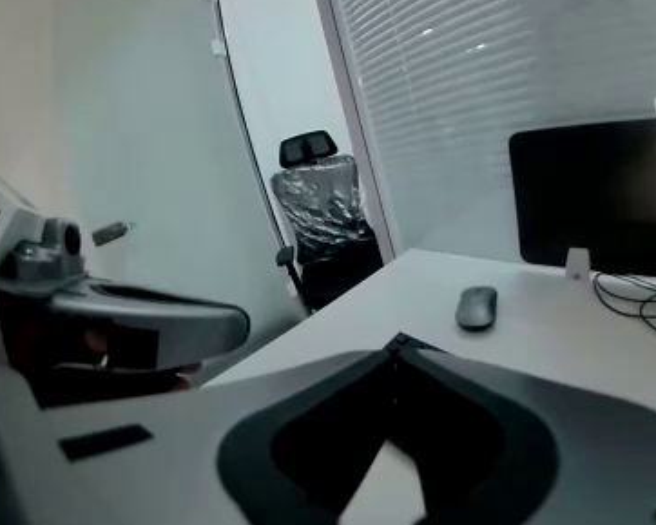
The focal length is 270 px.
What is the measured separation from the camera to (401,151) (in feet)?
1.95

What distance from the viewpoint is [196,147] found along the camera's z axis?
131.8 cm

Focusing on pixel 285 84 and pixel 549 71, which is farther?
pixel 285 84

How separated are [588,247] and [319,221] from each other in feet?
4.50

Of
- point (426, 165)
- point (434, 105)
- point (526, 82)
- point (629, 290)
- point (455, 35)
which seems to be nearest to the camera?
point (629, 290)

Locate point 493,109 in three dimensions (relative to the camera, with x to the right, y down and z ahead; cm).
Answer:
(28.3, -26.5, 37.1)

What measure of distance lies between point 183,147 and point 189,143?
0.03m

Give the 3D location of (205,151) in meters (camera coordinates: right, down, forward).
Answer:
(-0.655, -0.554, 1.339)

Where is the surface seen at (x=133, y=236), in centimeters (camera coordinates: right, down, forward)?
(-99.0, -10.1, 130.0)

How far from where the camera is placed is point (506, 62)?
311mm

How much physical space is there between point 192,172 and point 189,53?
64.2 centimetres

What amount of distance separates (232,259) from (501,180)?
4.599 ft

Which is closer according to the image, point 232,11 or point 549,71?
point 549,71

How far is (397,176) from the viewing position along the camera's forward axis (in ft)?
2.10

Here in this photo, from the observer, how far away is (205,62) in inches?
47.51

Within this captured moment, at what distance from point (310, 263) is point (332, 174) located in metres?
0.53

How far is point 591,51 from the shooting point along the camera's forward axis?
19.9 cm

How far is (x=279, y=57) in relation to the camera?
1.43m

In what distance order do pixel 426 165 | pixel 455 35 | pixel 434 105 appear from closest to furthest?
pixel 455 35
pixel 434 105
pixel 426 165

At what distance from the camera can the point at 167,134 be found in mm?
1245

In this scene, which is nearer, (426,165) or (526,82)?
(526,82)

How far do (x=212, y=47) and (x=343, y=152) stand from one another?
3.179 feet

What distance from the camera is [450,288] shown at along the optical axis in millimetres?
473
